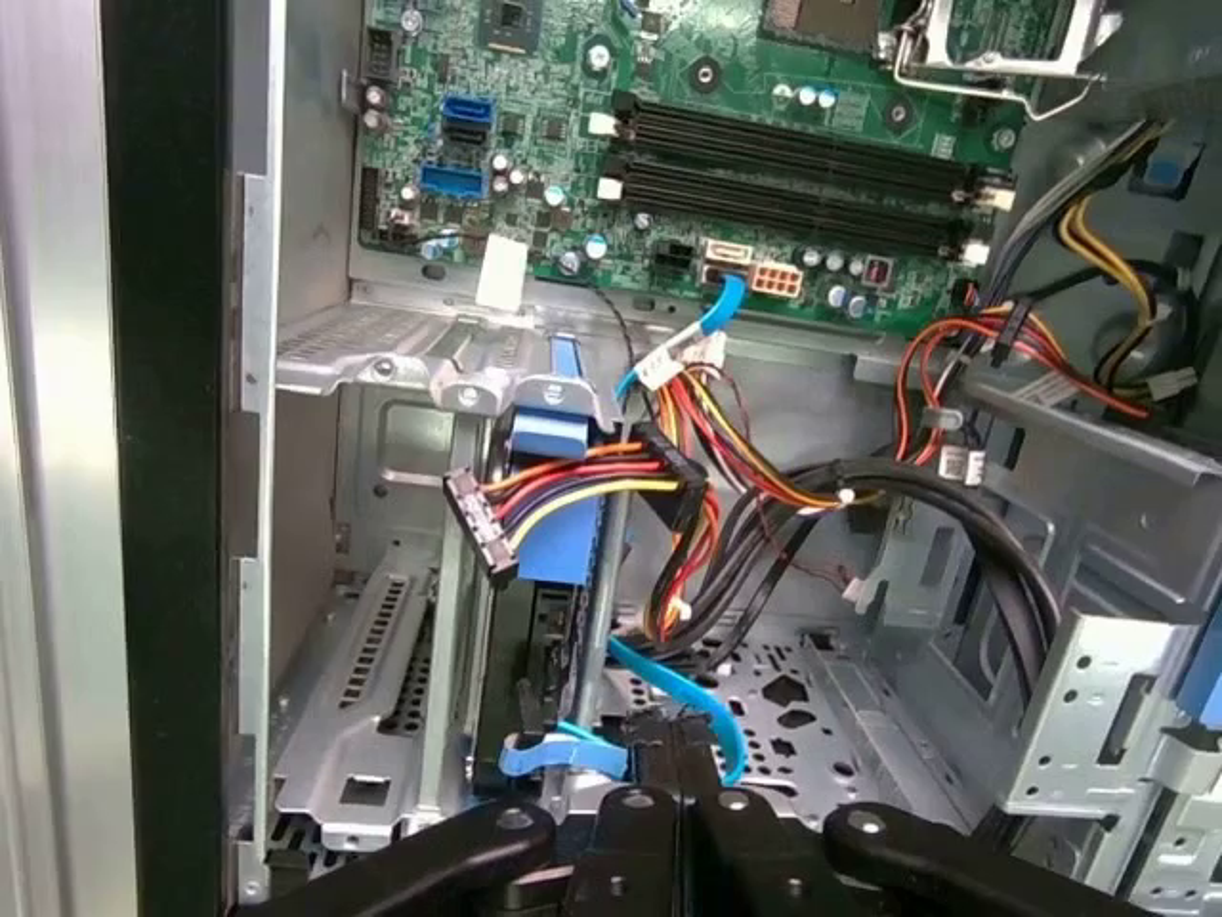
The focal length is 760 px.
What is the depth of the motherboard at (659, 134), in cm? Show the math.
Real size ≈ 24.3 cm
Edges: (362, 95), (1008, 180)
Size in the image = √((1008 − 362)² + (180 − 95)²) = 652 px
Depth = focal length × real size / size in the image = 760 × 24.3 / 652 = 28.3 cm
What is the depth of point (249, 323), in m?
0.147
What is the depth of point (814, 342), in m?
0.325
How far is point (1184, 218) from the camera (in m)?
0.321
